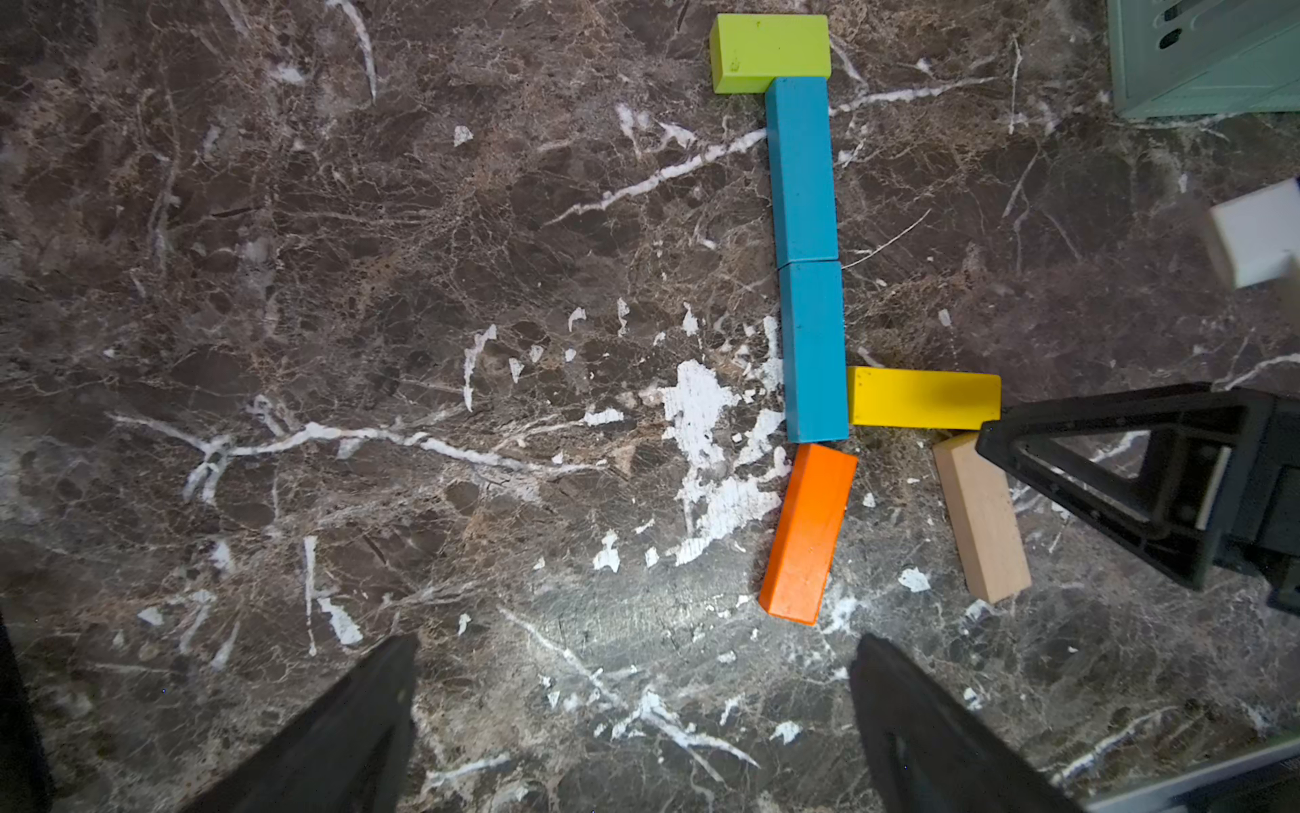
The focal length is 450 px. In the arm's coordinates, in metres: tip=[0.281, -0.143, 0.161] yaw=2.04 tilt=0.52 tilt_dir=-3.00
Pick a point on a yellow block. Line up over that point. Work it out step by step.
Yellow block: pixel (918, 399)
Going straight down, the gripper lands at: (584, 513)
Error right in the picture ≈ 0.181 m
Error up in the picture ≈ 0.057 m
Picture right, in the arm's axes = (cos(yaw), sin(yaw)) = (cos(2.04), sin(2.04)) = (-0.452, 0.892)
Picture up, in the arm's axes = (-sin(yaw), cos(yaw)) = (-0.892, -0.452)
Move = error right * picture right + error up * picture up = 0.181 * (-0.452, 0.892) + 0.057 * (-0.892, -0.452) = (-0.133, 0.136) m
Target = tip + move = (0.281, -0.143) + (-0.133, 0.136) = (0.148, -0.007) m
Distance to move = sqrt((-0.133)^2 + 0.136^2) = 0.190 m
Already lined up (within 0.02 m)? 0.190 >= 0.02, so no
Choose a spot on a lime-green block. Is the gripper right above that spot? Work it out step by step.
Lime-green block: pixel (760, 46)
Going straight down, the gripper lands at: (584, 513)
Error right in the picture ≈ 0.088 m
Error up in the picture ≈ 0.228 m
Picture right, in the arm's axes = (cos(yaw), sin(yaw)) = (cos(2.04), sin(2.04)) = (-0.452, 0.892)
Picture up, in the arm's axes = (-sin(yaw), cos(yaw)) = (-0.892, -0.452)
Move = error right * picture right + error up * picture up = 0.088 * (-0.452, 0.892) + 0.228 * (-0.892, -0.452) = (-0.243, -0.025) m
Target = tip + move = (0.281, -0.143) + (-0.243, -0.025) = (0.038, -0.168) m
Distance to move = sqrt((-0.243)^2 + (-0.025)^2) = 0.244 m
Lined up (within 0.02 m)? 0.244 >= 0.02, so no
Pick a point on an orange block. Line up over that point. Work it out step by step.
Orange block: pixel (814, 506)
Going straight down, the gripper lands at: (584, 513)
Error right in the picture ≈ 0.123 m
Error up in the picture ≈ 0.002 m
Picture right, in the arm's axes = (cos(yaw), sin(yaw)) = (cos(2.04), sin(2.04)) = (-0.452, 0.892)
Picture up, in the arm's axes = (-sin(yaw), cos(yaw)) = (-0.892, -0.452)
Move = error right * picture right + error up * picture up = 0.123 * (-0.452, 0.892) + 0.002 * (-0.892, -0.452) = (-0.057, 0.109) m
Target = tip + move = (0.281, -0.143) + (-0.057, 0.109) = (0.224, -0.034) m
Distance to move = sqrt((-0.057)^2 + 0.109^2) = 0.123 m
Already lined up (within 0.02 m)? 0.123 >= 0.02, so no
